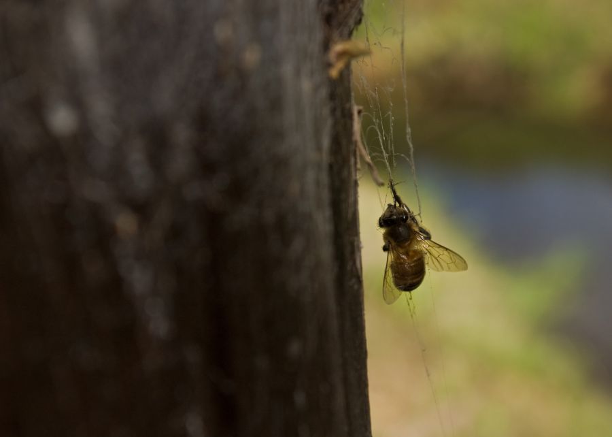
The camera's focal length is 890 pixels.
- the small twig at pixel (x=362, y=146) camera range (cm): 14.1
- the dried leaf fragment range from camera (cm): 12.1
- point (x=206, y=275) observed depth (cm): 11.3
